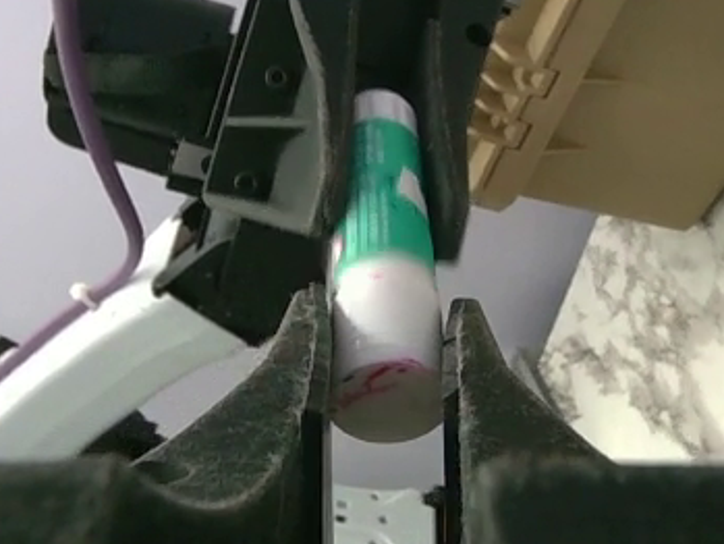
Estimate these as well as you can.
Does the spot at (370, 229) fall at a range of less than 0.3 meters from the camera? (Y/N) Y.
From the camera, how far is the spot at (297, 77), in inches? 8.8 inches.
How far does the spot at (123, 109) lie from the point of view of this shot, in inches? 12.0 inches.
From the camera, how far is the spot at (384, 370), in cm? 12.3 centimeters.
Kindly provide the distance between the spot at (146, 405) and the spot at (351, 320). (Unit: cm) 74.3 centimeters.
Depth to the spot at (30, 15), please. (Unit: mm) 711 millimeters.
